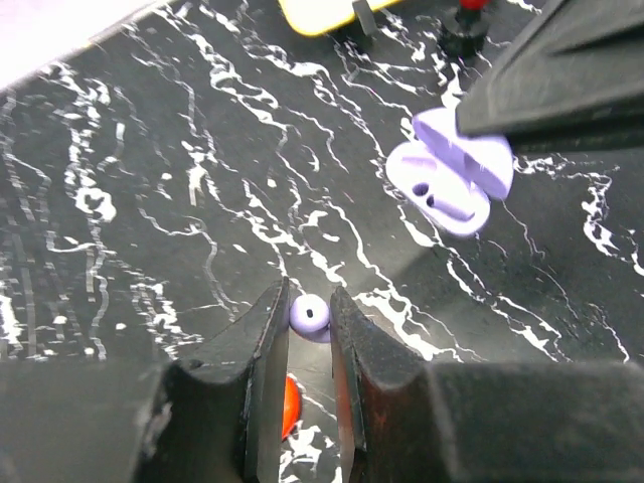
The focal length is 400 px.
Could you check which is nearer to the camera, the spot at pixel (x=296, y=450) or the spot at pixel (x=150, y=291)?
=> The spot at pixel (x=296, y=450)
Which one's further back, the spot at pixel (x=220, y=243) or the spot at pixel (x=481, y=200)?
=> The spot at pixel (x=220, y=243)
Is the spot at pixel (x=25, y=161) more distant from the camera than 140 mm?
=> Yep
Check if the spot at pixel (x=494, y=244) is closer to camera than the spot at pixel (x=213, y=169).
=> Yep
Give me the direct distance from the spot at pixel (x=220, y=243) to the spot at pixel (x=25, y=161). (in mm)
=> Roughly 208 mm
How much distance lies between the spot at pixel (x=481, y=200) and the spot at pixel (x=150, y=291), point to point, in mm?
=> Roughly 239 mm
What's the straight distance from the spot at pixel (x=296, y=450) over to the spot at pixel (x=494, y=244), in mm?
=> Roughly 194 mm
